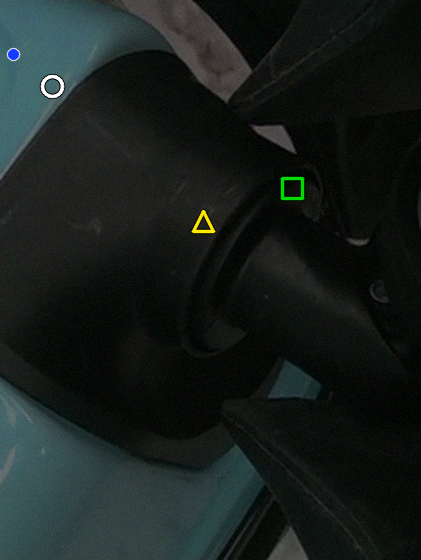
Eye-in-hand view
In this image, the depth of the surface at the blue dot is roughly fourteen centimetres.
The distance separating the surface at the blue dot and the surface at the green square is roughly six centimetres.
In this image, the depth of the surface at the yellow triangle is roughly twelve centimetres.
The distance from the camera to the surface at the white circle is thirteen centimetres.
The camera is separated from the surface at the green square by thirteen centimetres.
